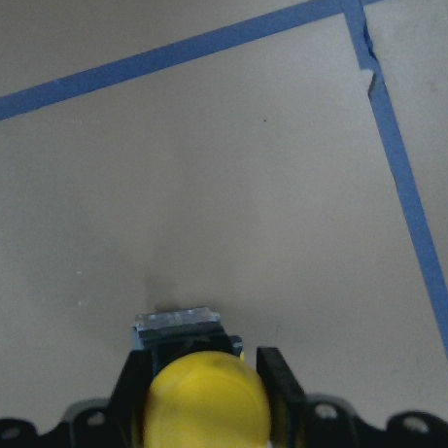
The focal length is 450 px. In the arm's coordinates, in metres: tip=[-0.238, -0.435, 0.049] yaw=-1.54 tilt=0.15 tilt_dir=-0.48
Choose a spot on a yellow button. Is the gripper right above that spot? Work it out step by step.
Yellow button: at (206, 399)
Going straight down, the gripper lands at: (201, 377)
Gap right in the picture: about -0.002 m
Gap up in the picture: about 0.002 m
Picture right, in the arm's axes = (cos(yaw), sin(yaw)) = (cos(-1.54), sin(-1.54)) = (0.031, -1.000)
Picture up, in the arm's axes = (-sin(yaw), cos(yaw)) = (1.000, 0.031)
Move = gap right * picture right + gap up * picture up = -0.002 * (0.031, -1.000) + 0.002 * (1.000, 0.031) = (0.002, 0.002) m
New position = tip + move = (-0.238, -0.435) + (0.002, 0.002) = (-0.236, -0.433) m
Distance to move = sqrt(0.002^2 + 0.002^2) = 0.003 m
Lined up (within 0.02 m)? 0.003 < 0.02, so yes
